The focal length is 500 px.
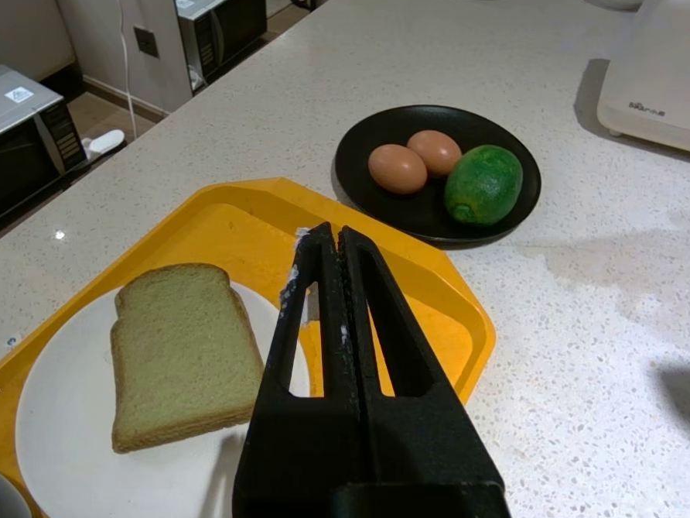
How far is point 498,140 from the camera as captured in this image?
54.5cm

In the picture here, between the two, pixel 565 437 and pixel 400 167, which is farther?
pixel 400 167

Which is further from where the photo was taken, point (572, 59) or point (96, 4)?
point (96, 4)

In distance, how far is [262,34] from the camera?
7.393 ft

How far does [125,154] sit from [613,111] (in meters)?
0.518

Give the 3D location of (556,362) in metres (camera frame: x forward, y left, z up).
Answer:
(0.400, -0.161, -0.080)

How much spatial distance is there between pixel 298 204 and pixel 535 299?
218 millimetres

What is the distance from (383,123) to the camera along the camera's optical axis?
1.810ft

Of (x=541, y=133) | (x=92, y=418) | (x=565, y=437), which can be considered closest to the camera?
(x=92, y=418)

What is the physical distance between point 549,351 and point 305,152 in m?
0.303

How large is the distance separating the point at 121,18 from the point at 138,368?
163.1 cm

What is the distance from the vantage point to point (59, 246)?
1.404ft

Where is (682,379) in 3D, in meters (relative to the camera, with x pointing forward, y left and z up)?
(0.401, -0.252, -0.091)

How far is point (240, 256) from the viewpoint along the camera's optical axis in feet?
1.430

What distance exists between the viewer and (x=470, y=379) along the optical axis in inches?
14.65

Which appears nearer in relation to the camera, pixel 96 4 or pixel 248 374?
pixel 248 374

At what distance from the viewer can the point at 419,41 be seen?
2.295 feet

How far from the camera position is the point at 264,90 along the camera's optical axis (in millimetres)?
605

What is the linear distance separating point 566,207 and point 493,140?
0.102 meters

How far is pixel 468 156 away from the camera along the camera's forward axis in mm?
451

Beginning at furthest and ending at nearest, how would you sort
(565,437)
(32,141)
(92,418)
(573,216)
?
(32,141), (573,216), (565,437), (92,418)

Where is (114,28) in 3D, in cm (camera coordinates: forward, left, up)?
(163.1, 78.9, 79.1)

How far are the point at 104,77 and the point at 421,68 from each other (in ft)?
5.404
